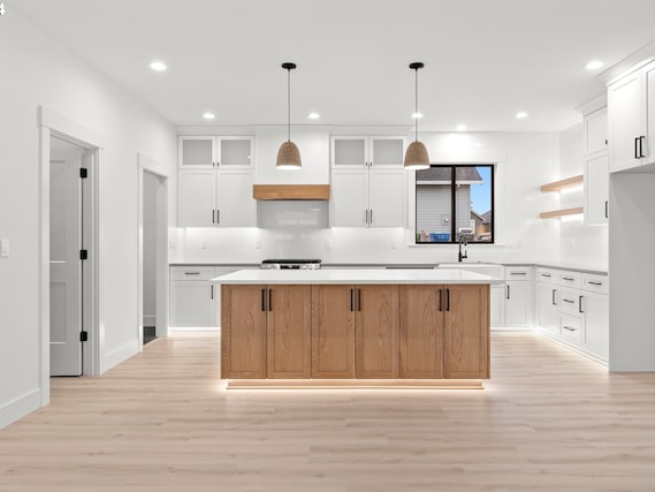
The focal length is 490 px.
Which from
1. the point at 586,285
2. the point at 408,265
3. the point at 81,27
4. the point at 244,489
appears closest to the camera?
the point at 244,489

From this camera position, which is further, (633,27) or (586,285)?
(586,285)

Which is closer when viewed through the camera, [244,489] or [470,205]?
[244,489]

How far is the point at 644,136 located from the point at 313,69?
2800 mm

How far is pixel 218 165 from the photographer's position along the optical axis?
6.60 m

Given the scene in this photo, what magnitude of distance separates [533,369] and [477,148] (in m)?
3.38

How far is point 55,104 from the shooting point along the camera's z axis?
3.74m

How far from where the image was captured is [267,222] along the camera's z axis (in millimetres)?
6872

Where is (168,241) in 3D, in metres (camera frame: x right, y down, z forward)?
(-2.04, -0.06, 6.29)

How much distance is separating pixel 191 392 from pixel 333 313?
50.6 inches

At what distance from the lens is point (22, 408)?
10.8 feet

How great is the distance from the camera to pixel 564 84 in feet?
15.9

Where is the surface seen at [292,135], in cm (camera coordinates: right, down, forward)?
(-46, -146, 650)

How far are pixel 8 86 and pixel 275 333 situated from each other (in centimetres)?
250

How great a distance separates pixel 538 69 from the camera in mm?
4447

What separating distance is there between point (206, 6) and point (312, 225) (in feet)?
12.9

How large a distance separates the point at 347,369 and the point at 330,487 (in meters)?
1.57

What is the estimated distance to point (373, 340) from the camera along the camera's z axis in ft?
12.8

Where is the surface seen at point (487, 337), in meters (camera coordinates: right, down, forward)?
(1.26, 0.72, 3.88)

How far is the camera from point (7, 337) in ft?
10.3

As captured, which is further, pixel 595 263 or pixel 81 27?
pixel 595 263

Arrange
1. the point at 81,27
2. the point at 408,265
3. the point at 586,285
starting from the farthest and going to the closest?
the point at 408,265
the point at 586,285
the point at 81,27

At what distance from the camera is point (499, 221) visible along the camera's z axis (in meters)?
6.89
